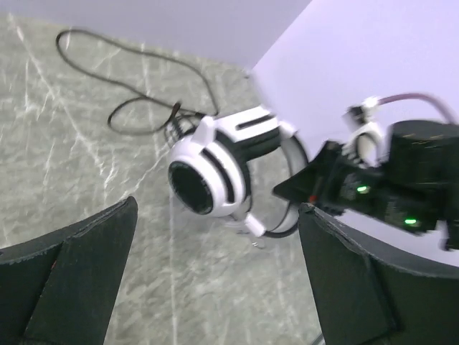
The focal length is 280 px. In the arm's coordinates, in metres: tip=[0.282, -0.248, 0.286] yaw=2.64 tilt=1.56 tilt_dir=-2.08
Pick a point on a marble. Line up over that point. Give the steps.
Marble: pixel (198, 287)
Where the gripper would land: (83, 309)
Error right in the picture ~ 0.151 m
Error up in the picture ~ 0.054 m
Picture right, in the arm's axes = (cos(yaw), sin(yaw)) = (cos(2.64), sin(2.64)) = (-0.877, 0.481)
Picture up, in the arm's axes = (-sin(yaw), cos(yaw)) = (-0.481, -0.877)
Move = error right * picture right + error up * picture up = 0.151 * (-0.877, 0.481) + 0.054 * (-0.481, -0.877) = (-0.158, 0.025) m
Target = tip + move = (0.282, -0.248) + (-0.158, 0.025) = (0.124, -0.223) m
Length of the move = sqrt((-0.158)**2 + 0.025**2) = 0.160 m
Lined up already (within 0.02 m)? 0.160 >= 0.02, so no
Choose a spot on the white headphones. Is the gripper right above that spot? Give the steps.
White headphones: pixel (209, 172)
Where the gripper would land: (83, 309)
Error right in the picture ~ 0.036 m
Error up in the picture ~ 0.090 m
Picture right, in the arm's axes = (cos(yaw), sin(yaw)) = (cos(2.64), sin(2.64)) = (-0.877, 0.481)
Picture up, in the arm's axes = (-sin(yaw), cos(yaw)) = (-0.481, -0.877)
Move = error right * picture right + error up * picture up = 0.036 * (-0.877, 0.481) + 0.090 * (-0.481, -0.877) = (-0.075, -0.062) m
Target = tip + move = (0.282, -0.248) + (-0.075, -0.062) = (0.207, -0.310) m
Length of the move = sqrt((-0.075)**2 + (-0.062)**2) = 0.097 m
Lined up (within 0.02 m)? 0.097 >= 0.02, so no
